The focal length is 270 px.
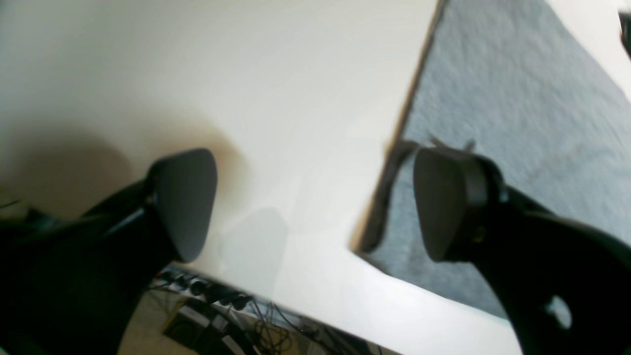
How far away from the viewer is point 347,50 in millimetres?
237

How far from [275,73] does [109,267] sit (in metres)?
0.18

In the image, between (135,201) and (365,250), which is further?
(365,250)

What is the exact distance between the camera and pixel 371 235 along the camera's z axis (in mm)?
204

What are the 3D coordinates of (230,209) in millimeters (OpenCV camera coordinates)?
(-60, 20, 181)

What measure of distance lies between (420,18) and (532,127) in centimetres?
17.0

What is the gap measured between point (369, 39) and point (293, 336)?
2.935 feet

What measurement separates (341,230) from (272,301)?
6.7cm

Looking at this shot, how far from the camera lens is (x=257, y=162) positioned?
192 millimetres

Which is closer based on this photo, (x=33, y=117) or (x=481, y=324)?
(x=33, y=117)

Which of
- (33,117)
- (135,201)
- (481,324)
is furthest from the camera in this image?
(481,324)

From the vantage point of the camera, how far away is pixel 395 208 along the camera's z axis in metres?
0.21

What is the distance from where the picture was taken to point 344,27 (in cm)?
24.1

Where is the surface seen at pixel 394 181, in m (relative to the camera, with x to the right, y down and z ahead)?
(0.060, 0.001, 0.219)

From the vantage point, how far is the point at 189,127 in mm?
183

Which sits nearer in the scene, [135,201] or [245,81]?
[135,201]

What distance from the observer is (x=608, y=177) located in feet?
1.06

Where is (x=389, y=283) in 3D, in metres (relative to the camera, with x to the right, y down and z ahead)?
(0.052, 0.079, 0.204)

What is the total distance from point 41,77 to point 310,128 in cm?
17.4

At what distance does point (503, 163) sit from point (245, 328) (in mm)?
849

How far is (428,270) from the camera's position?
0.695 ft

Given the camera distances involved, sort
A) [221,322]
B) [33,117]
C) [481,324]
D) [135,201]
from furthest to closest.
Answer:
[221,322] > [481,324] > [33,117] > [135,201]

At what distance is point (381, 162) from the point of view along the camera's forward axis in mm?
221
